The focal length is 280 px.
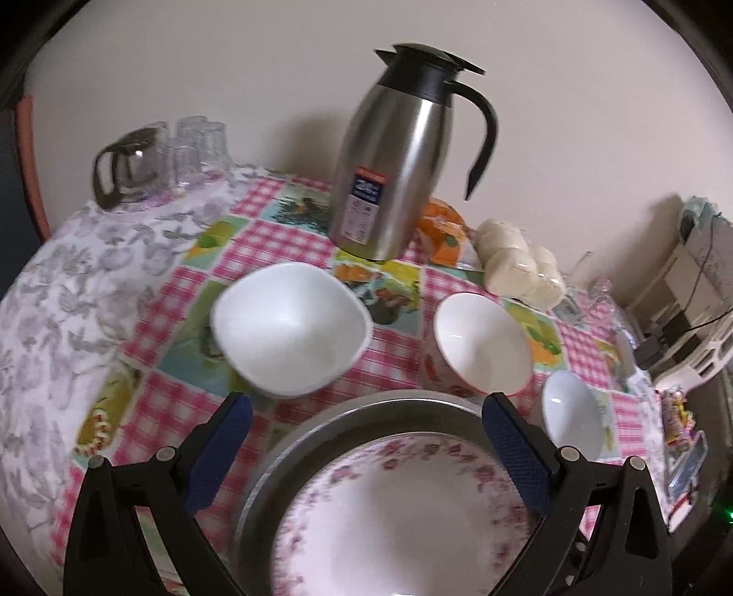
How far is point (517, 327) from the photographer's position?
0.264 m

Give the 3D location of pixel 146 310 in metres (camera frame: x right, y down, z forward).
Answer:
(-0.231, -0.006, 0.231)

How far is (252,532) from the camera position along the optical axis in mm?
107

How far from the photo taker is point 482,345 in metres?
0.295

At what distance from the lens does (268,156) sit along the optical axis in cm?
45.9

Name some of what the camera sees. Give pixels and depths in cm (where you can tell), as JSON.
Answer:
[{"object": "floral plate", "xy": [403, 514], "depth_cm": 16.1}, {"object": "steel plate", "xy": [366, 413], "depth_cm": 16.8}, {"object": "square white bowl", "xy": [288, 330], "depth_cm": 26.4}, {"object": "steel thermos jug", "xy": [403, 156], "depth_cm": 26.3}, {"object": "strawberry-patterned bowl", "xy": [476, 344], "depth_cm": 29.8}, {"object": "glass pot", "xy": [137, 161]}]

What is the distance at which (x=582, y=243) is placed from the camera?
0.487 metres

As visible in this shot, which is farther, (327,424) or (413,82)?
(413,82)

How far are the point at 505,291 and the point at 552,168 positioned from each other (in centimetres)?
29.0

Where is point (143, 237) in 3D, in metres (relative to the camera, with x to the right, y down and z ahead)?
(-0.306, -0.107, 0.288)

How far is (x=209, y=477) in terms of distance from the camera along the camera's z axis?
0.066 m

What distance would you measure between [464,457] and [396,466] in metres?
0.050

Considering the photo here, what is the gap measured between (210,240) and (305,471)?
0.981ft

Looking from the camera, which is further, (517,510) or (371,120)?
(371,120)

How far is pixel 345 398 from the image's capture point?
0.240 meters

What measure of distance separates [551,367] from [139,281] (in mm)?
539

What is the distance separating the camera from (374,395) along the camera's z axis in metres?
0.175
